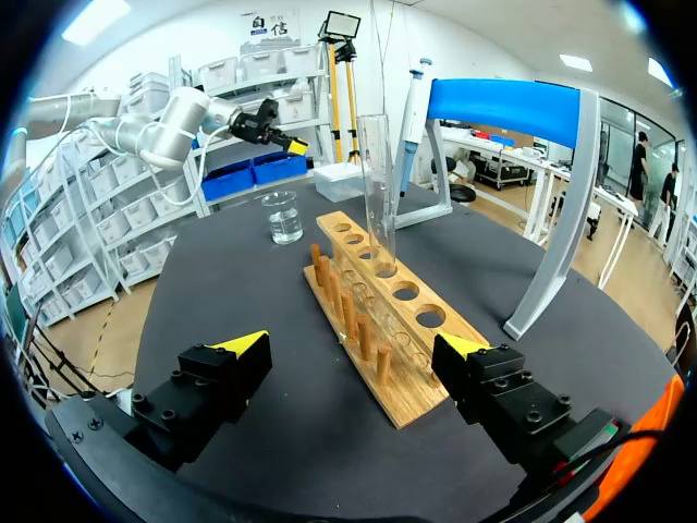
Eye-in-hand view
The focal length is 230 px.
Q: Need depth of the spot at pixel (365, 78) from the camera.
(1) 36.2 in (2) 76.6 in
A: (2) 76.6 in
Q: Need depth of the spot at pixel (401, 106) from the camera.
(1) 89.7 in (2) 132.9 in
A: (1) 89.7 in
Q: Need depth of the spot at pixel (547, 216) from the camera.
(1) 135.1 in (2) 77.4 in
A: (2) 77.4 in
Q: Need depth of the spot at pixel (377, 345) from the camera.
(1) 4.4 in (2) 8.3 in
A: (2) 8.3 in
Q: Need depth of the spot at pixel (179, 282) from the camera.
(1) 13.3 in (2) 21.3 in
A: (1) 13.3 in
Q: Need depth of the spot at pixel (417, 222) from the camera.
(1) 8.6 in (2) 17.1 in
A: (2) 17.1 in
